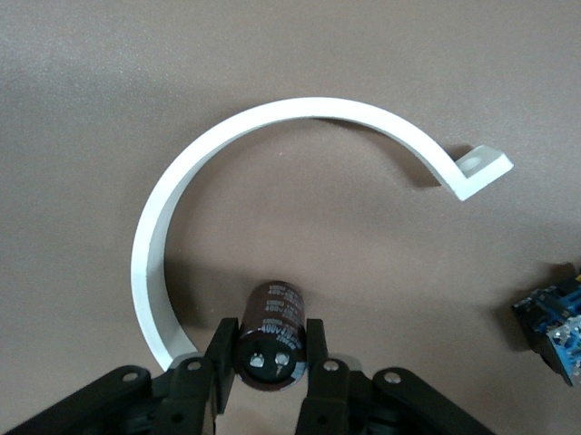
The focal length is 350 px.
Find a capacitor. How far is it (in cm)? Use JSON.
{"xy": [272, 322], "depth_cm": 14.0}
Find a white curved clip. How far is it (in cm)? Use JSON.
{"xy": [155, 245], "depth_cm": 15.2}
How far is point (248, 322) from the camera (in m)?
0.146
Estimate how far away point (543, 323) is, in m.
0.169
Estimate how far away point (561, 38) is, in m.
0.154
